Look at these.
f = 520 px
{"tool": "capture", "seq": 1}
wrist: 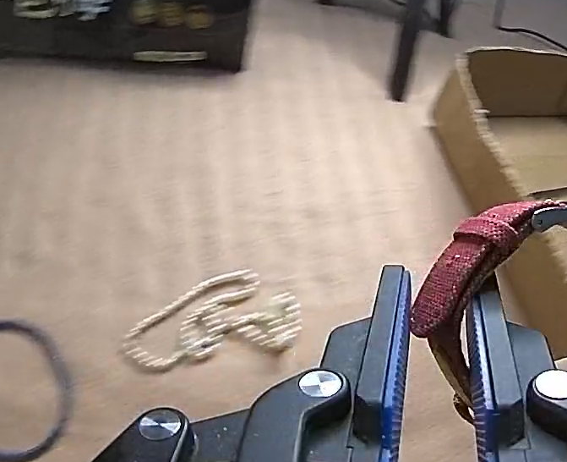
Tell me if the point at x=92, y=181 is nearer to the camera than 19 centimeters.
no

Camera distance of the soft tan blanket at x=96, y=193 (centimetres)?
From where the picture was taken, the soft tan blanket at x=96, y=193 is about 29.3 centimeters away.

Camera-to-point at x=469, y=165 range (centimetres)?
The camera sees the point at x=469, y=165 at a depth of 30.2 centimeters.

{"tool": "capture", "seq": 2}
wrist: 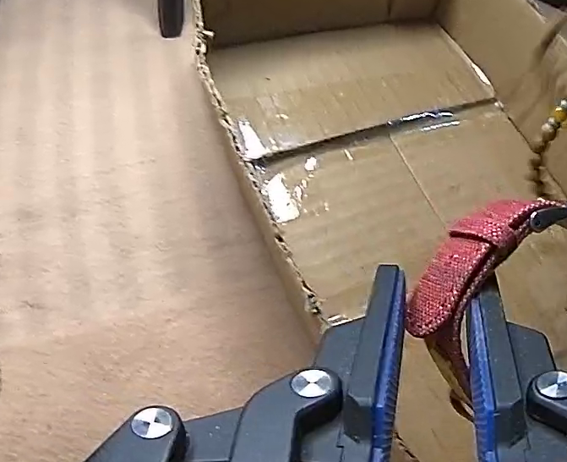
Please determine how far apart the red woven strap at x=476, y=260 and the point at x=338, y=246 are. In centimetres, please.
A string stretched from the red woven strap at x=476, y=260 to the point at x=338, y=246 would measure 11.6 centimeters.

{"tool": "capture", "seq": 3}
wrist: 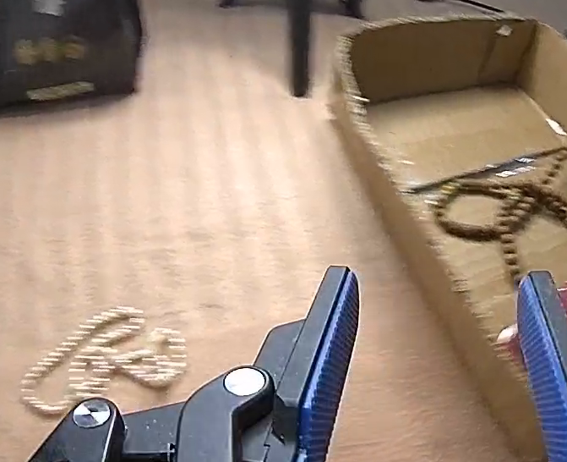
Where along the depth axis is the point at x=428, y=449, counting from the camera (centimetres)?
The point at x=428, y=449 is at a depth of 22.3 centimeters.

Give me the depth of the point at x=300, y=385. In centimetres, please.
The point at x=300, y=385 lies at roughly 8.7 centimeters from the camera.

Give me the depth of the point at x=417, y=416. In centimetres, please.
The distance between the camera and the point at x=417, y=416 comes out to 23.3 centimeters.

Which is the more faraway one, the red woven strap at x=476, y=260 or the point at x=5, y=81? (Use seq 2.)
Out of the red woven strap at x=476, y=260 and the point at x=5, y=81, the one further from the camera is the point at x=5, y=81.

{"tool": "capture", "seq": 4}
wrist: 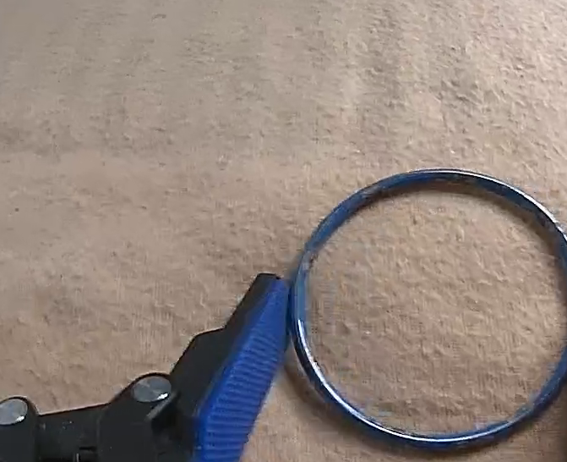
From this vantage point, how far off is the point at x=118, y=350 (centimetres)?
Relative to the camera, the point at x=118, y=350 sits at a depth of 12.7 centimeters.

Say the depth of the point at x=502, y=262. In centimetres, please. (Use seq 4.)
From where the picture was taken, the point at x=502, y=262 is about 11.7 centimeters away.

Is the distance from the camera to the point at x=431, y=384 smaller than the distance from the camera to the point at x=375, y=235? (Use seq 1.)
yes

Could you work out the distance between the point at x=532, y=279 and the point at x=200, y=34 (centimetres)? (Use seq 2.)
The real-world distance between the point at x=532, y=279 and the point at x=200, y=34 is approximately 17.9 centimeters.

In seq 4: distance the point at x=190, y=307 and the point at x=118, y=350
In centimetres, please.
The Euclidean distance from the point at x=190, y=307 to the point at x=118, y=350 measures 2.3 centimeters.

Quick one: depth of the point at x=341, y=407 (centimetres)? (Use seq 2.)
The depth at the point at x=341, y=407 is 8.0 centimeters.

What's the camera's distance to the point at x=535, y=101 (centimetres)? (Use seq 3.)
The camera sees the point at x=535, y=101 at a depth of 34.8 centimeters.

